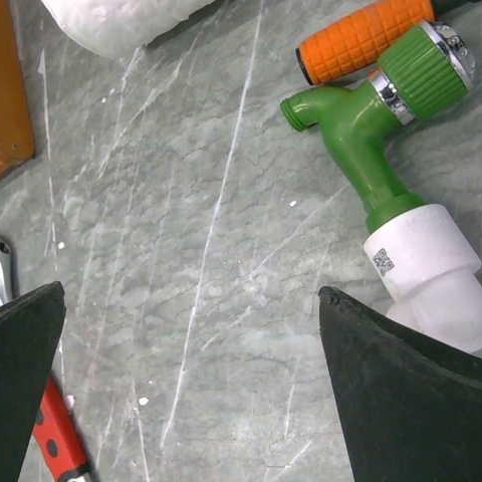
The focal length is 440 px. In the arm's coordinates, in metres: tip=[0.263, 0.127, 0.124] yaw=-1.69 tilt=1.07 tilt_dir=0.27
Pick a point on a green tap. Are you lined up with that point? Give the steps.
Green tap: at (420, 80)
Spot straight below the gripper: (312, 286)
Offset right in the image ≈ 0.063 m
Offset up in the image ≈ 0.090 m
Image right, in the arm's axes = (cos(yaw), sin(yaw)) = (cos(-1.69), sin(-1.69)) = (-0.119, -0.993)
Image up, in the arm's axes = (-sin(yaw), cos(yaw)) = (0.993, -0.119)
Move = offset right · image right + offset up · image up = 0.063 · (-0.119, -0.993) + 0.090 · (0.993, -0.119) = (0.082, -0.073) m
Goal = tip + move = (0.263, 0.127) + (0.082, -0.073) = (0.345, 0.054) m
Length of the move = √(0.082² + (-0.073)²) = 0.110 m
Lined up (within 0.02 m)? 0.110 ≥ 0.02, so no
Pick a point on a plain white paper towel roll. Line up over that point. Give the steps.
Plain white paper towel roll: at (112, 25)
Spot straight below the gripper: (312, 286)
Offset right in the image ≈ -0.094 m
Offset up in the image ≈ 0.152 m
Image right, in the arm's axes = (cos(yaw), sin(yaw)) = (cos(-1.69), sin(-1.69)) = (-0.119, -0.993)
Image up, in the arm's axes = (-sin(yaw), cos(yaw)) = (0.993, -0.119)
Move = offset right · image right + offset up · image up = -0.094 · (-0.119, -0.993) + 0.152 · (0.993, -0.119) = (0.162, 0.075) m
Goal = tip + move = (0.263, 0.127) + (0.162, 0.075) = (0.425, 0.202) m
Length of the move = √(0.162² + 0.075²) = 0.179 m
Lined up already (within 0.02 m)? 0.179 ≥ 0.02, so no
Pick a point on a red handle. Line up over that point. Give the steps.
Red handle: at (56, 436)
Spot straight below the gripper: (312, 286)
Offset right in the image ≈ -0.200 m
Offset up in the image ≈ -0.117 m
Image right, in the arm's axes = (cos(yaw), sin(yaw)) = (cos(-1.69), sin(-1.69)) = (-0.119, -0.993)
Image up, in the arm's axes = (-sin(yaw), cos(yaw)) = (0.993, -0.119)
Move = offset right · image right + offset up · image up = -0.200 · (-0.119, -0.993) + (-0.117) · (0.993, -0.119) = (-0.092, 0.213) m
Goal = tip + move = (0.263, 0.127) + (-0.092, 0.213) = (0.171, 0.340) m
Length of the move = √((-0.092)² + 0.213²) = 0.232 m
Lined up already (within 0.02 m)? 0.232 ≥ 0.02, so no
